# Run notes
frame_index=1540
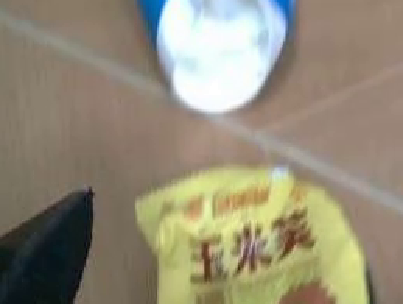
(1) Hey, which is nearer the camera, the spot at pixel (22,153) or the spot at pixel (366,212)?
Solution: Should be the spot at pixel (366,212).
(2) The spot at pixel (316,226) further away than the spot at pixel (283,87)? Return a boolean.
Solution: false
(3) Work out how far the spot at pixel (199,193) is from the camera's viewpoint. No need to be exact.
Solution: I'd say 251 millimetres.
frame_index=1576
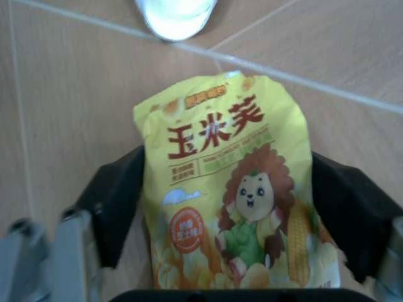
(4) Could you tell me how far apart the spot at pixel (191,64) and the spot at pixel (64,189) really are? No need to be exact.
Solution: It comes to 126 millimetres.
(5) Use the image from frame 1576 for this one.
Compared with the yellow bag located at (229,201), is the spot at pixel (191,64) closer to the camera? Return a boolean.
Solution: false
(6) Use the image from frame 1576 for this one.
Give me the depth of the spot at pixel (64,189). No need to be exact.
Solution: About 156 millimetres from the camera.
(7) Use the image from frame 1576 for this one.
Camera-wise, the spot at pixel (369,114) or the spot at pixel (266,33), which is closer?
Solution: The spot at pixel (369,114), by the look of it.
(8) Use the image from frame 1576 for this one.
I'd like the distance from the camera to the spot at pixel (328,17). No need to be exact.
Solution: About 174 millimetres.
